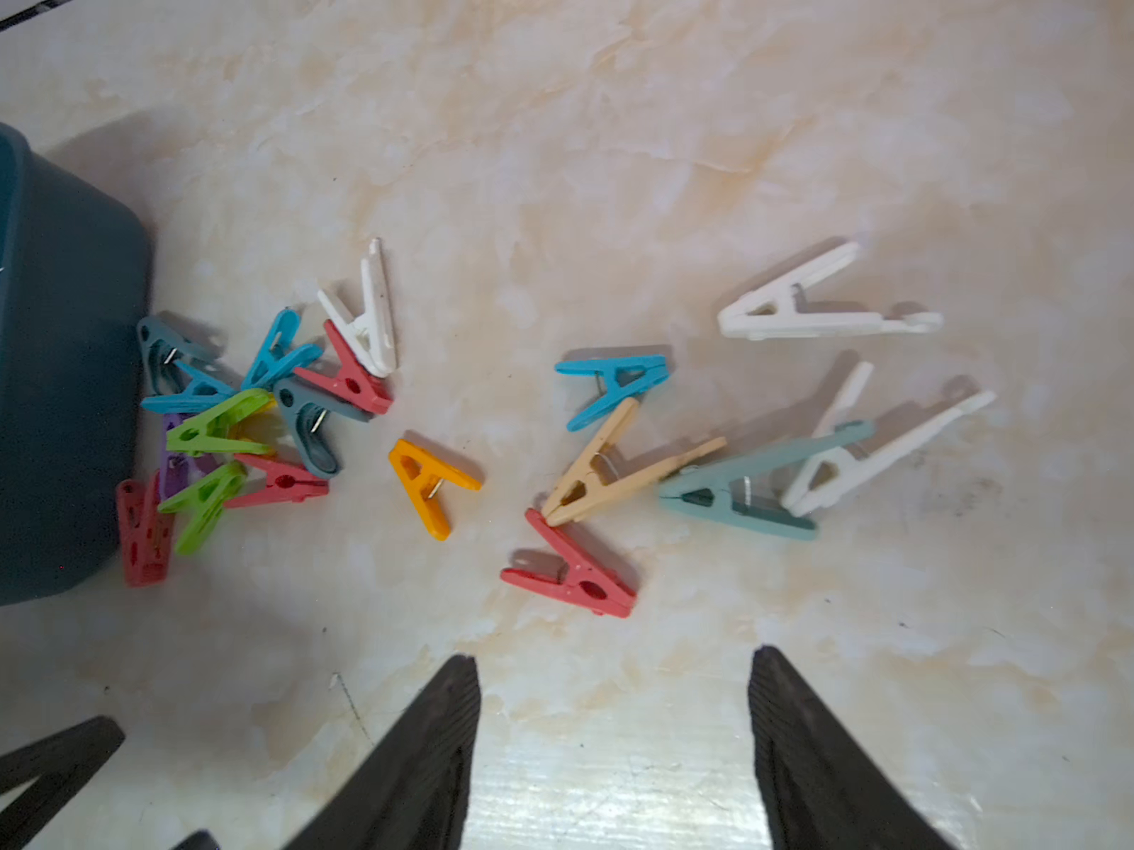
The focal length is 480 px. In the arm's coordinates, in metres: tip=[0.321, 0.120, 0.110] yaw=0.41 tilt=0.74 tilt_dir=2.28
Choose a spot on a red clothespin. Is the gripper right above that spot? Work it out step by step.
Red clothespin: at (590, 586)
Going straight down, the gripper lands at: (687, 614)
Error right in the picture ~ -0.039 m
Error up in the picture ~ 0.010 m
Picture right, in the arm's axes = (cos(yaw), sin(yaw)) = (cos(0.41), sin(0.41)) = (0.917, 0.399)
Picture up, in the arm's axes = (-sin(yaw), cos(yaw)) = (-0.399, 0.917)
Move = error right * picture right + error up * picture up = -0.039 * (0.917, 0.399) + 0.010 * (-0.399, 0.917) = (-0.040, -0.006) m
Target = tip + move = (0.321, 0.120) + (-0.040, -0.006) = (0.281, 0.114) m
Length of the move = sqrt((-0.040)**2 + (-0.006)**2) = 0.040 m
Lined up (within 0.02 m)? 0.040 >= 0.02, so no
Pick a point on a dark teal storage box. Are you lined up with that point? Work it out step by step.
Dark teal storage box: at (52, 526)
Going straight down, the gripper lands at: (687, 614)
Error right in the picture ~ -0.303 m
Error up in the picture ~ 0.029 m
Picture right, in the arm's axes = (cos(yaw), sin(yaw)) = (cos(0.41), sin(0.41)) = (0.917, 0.399)
Picture up, in the arm's axes = (-sin(yaw), cos(yaw)) = (-0.399, 0.917)
Move = error right * picture right + error up * picture up = -0.303 * (0.917, 0.399) + 0.029 * (-0.399, 0.917) = (-0.289, -0.094) m
Target = tip + move = (0.321, 0.120) + (-0.289, -0.094) = (0.032, 0.026) m
Length of the move = sqrt((-0.289)**2 + (-0.094)**2) = 0.304 m
Lined up (within 0.02 m)? 0.304 >= 0.02, so no
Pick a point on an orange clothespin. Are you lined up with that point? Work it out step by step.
Orange clothespin: at (420, 470)
Going straight down, the gripper lands at: (687, 614)
Error right in the picture ~ -0.127 m
Error up in the picture ~ 0.056 m
Picture right, in the arm's axes = (cos(yaw), sin(yaw)) = (cos(0.41), sin(0.41)) = (0.917, 0.399)
Picture up, in the arm's axes = (-sin(yaw), cos(yaw)) = (-0.399, 0.917)
Move = error right * picture right + error up * picture up = -0.127 * (0.917, 0.399) + 0.056 * (-0.399, 0.917) = (-0.139, 0.001) m
Target = tip + move = (0.321, 0.120) + (-0.139, 0.001) = (0.182, 0.121) m
Length of the move = sqrt((-0.139)**2 + 0.001**2) = 0.139 m
Lined up (within 0.02 m)? 0.139 >= 0.02, so no
